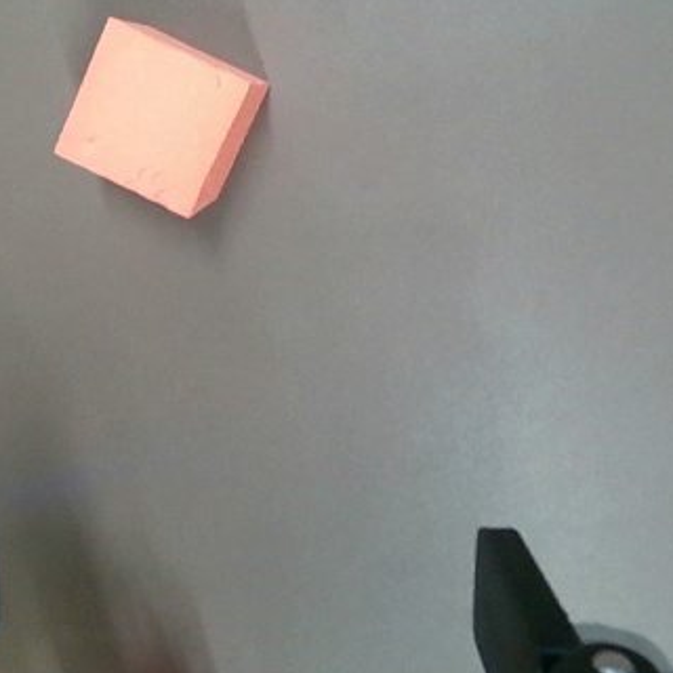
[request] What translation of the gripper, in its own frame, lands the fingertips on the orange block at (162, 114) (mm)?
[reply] Left 39mm; up 106mm; forward 167mm.
